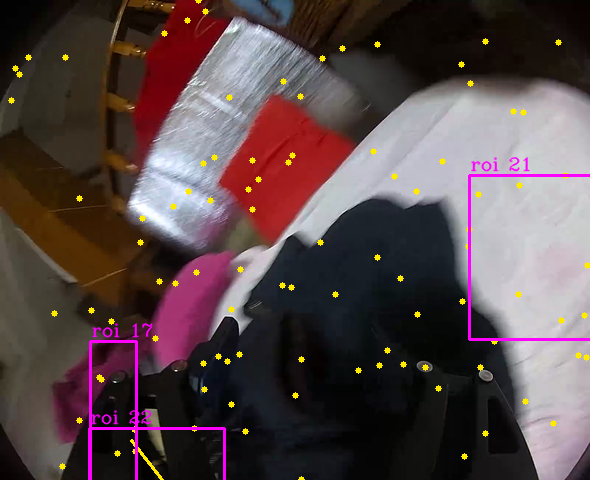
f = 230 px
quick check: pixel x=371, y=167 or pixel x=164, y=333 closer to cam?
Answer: Pixel x=371, y=167 is nearer.
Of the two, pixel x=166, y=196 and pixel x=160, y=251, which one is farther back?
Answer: pixel x=160, y=251
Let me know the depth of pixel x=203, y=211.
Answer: I'd say 33.7 in.
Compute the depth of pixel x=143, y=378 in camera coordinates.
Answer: 2.4 in.
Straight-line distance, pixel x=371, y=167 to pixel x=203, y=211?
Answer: Just about 27.9 in.
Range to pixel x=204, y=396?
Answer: Its depth is about 2.6 in.
